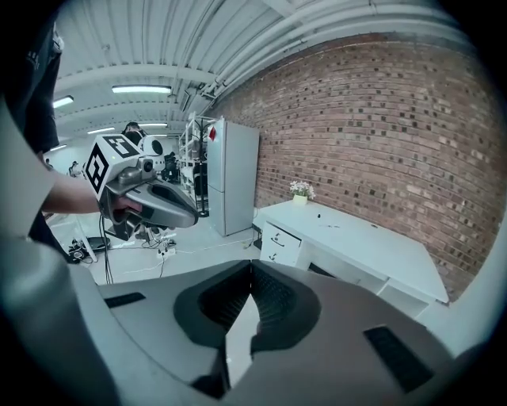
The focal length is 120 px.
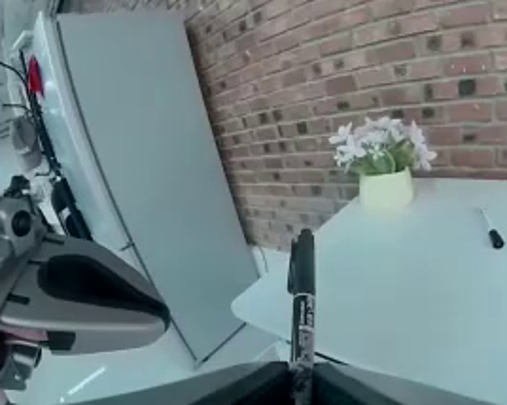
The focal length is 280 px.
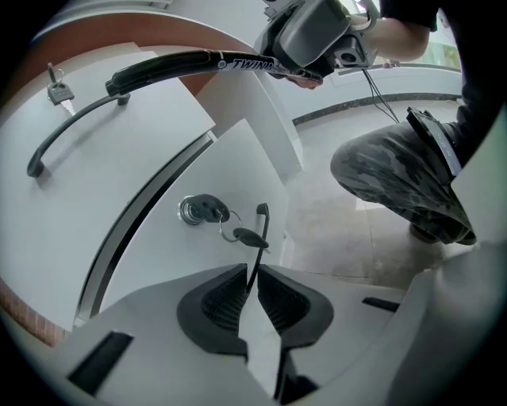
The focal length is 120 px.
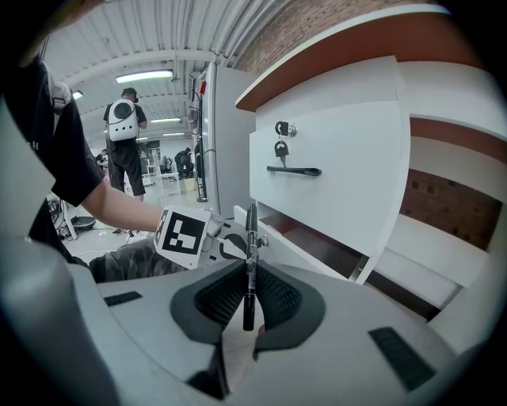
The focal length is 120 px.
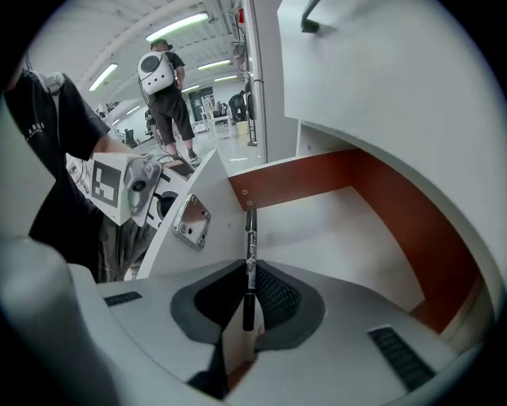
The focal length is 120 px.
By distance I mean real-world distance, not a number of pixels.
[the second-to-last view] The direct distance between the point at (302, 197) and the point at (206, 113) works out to 1.18 metres.
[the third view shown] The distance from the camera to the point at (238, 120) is 0.63 metres.
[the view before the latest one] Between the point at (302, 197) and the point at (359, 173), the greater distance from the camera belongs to the point at (302, 197).
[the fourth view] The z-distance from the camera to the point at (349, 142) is 0.11 metres.
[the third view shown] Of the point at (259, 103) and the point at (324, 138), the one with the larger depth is the point at (324, 138).
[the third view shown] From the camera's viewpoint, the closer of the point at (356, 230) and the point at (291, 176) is the point at (356, 230).
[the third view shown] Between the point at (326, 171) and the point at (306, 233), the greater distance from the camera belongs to the point at (326, 171).
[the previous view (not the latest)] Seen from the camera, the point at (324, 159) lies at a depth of 0.14 metres.
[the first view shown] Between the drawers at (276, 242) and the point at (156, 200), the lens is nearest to the point at (156, 200).
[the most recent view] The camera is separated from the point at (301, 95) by 0.10 metres.
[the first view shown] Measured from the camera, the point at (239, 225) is 1.85 metres away.
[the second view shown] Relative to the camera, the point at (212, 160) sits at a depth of 1.31 metres.
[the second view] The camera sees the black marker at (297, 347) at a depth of 0.11 metres.
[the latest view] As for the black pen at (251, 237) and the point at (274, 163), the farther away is the point at (274, 163).
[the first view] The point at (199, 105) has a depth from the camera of 2.71 metres.
